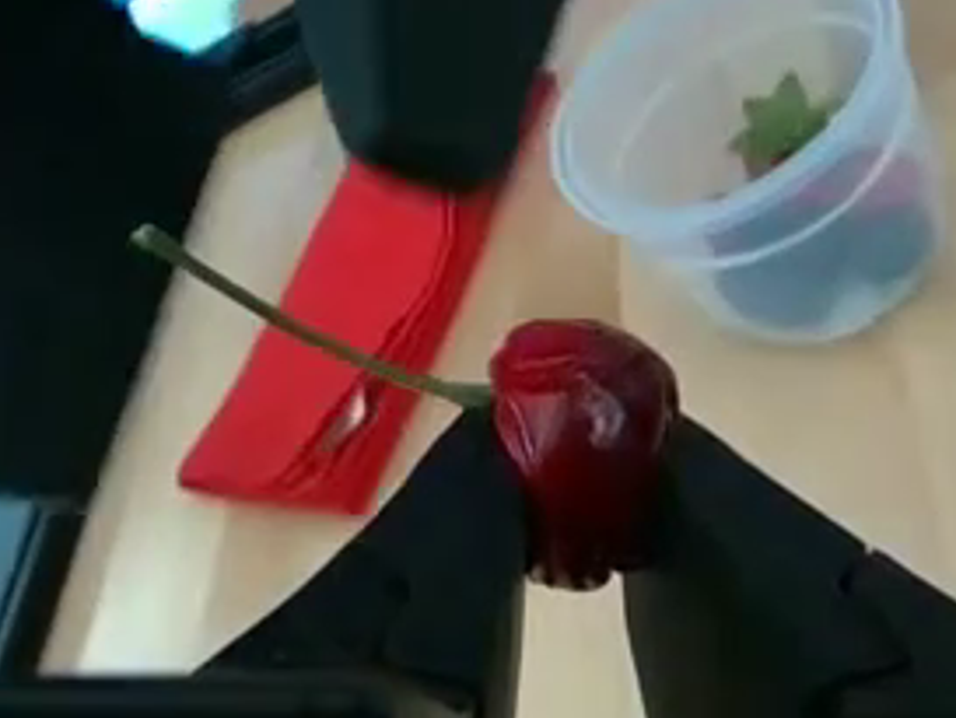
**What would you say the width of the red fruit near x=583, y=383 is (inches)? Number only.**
0.5

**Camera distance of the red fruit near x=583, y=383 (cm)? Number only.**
9.4

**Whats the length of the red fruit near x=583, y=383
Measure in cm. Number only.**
2.2

